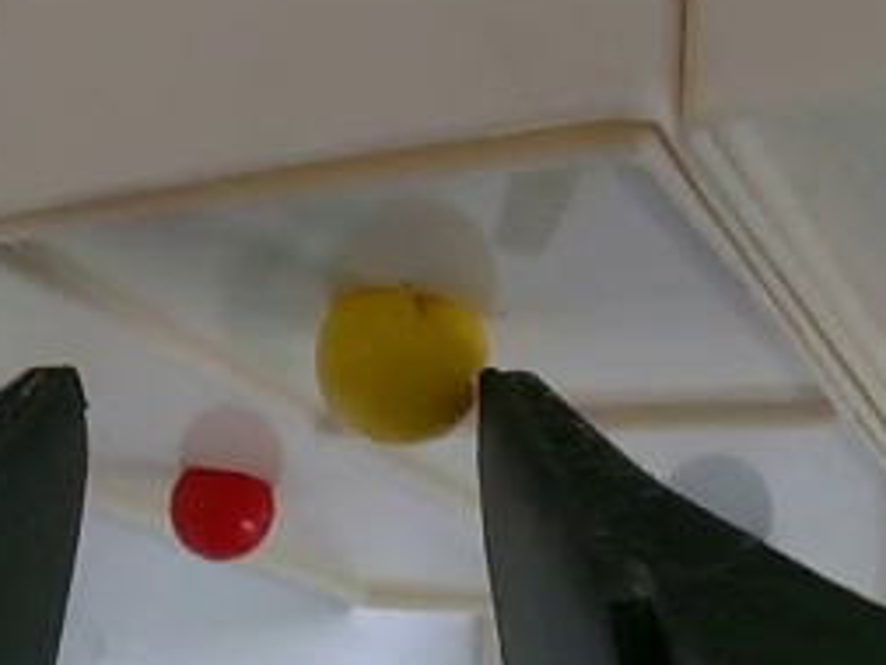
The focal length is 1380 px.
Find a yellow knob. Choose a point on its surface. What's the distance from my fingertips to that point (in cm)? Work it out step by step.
Where the fingertips would meet: pixel (271, 396), depth ~ 14.9 cm
Yellow knob: pixel (397, 351), depth ~ 14.7 cm
Forward = object depth - fingertip depth = 14.7 - 14.9 = -0.2 cm
Right of the fingertips ~ 1.4 cm
Down from the fingertips ~ -0.5 cm
Distance = sqrt(forward**2 + right**2 + down**2) = sqrt((-0.2)**2 + 1.4**2 + (-0.5)**2) = 1.5 cm
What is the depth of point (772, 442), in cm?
18.4
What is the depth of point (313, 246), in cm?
13.7
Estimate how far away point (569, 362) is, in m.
0.163
